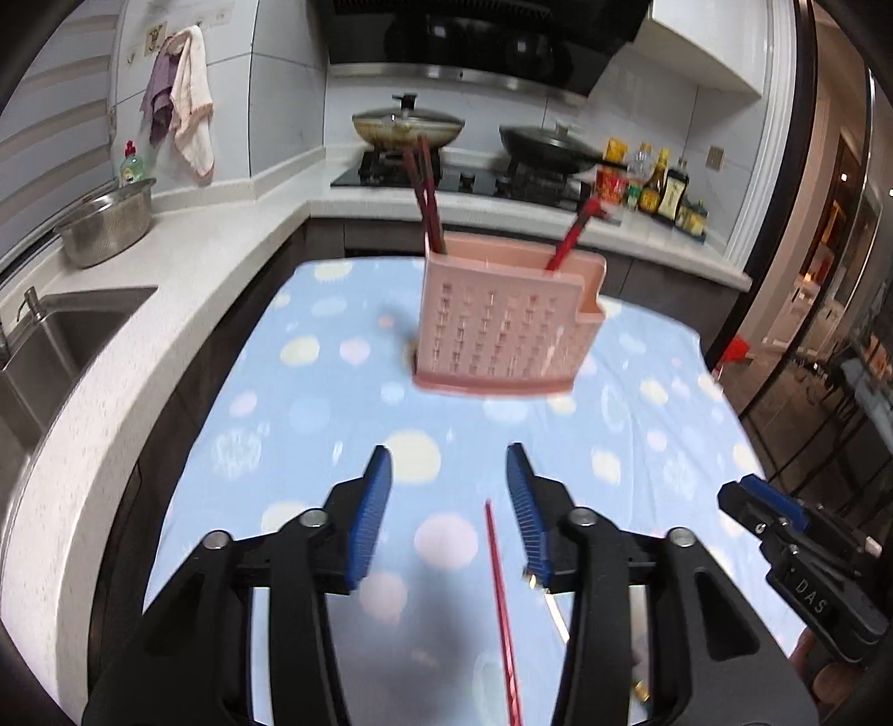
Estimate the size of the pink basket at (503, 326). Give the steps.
Actual span ~ 15.8 cm
Opposite edges: (504, 394), (519, 242)
Span in the image = sqrt((519 - 504)**2 + (394 - 242)**2) = 153 px
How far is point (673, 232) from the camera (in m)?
0.946
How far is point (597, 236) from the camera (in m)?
0.715
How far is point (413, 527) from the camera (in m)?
0.243
